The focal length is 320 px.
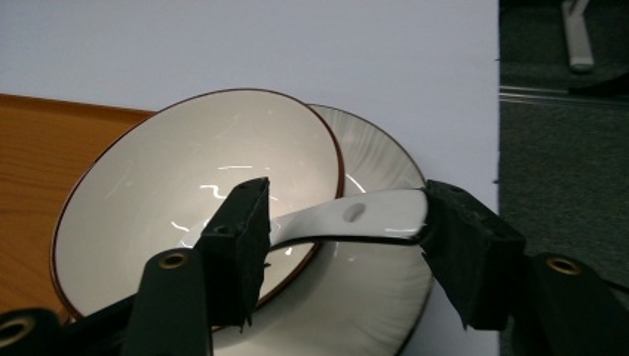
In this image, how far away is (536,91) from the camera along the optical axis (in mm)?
1231

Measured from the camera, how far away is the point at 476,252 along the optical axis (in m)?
0.073

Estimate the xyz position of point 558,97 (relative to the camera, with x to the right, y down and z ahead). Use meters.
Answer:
(0.912, -0.301, 1.192)

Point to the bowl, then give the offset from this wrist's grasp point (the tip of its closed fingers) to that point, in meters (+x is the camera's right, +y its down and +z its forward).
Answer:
(169, 195), offset (-0.082, 0.002, 0.051)

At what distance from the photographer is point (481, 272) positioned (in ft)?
0.233

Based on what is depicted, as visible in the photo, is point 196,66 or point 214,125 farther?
point 196,66

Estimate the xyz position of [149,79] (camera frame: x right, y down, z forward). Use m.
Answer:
(-0.165, -0.099, 0.321)

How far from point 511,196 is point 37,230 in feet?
3.589

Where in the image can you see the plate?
[371,297]

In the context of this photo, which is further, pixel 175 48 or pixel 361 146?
pixel 175 48

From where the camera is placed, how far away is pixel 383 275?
15.0cm

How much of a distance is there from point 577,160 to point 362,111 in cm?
110.7

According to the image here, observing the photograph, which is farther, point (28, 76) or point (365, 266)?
point (28, 76)

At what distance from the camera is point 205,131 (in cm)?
16.3

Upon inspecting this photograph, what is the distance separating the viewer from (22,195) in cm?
24.4

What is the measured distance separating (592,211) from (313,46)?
1.013 metres

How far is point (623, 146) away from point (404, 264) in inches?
50.52

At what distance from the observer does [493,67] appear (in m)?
0.253

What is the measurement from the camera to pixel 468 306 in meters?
0.076

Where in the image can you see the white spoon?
(356,215)
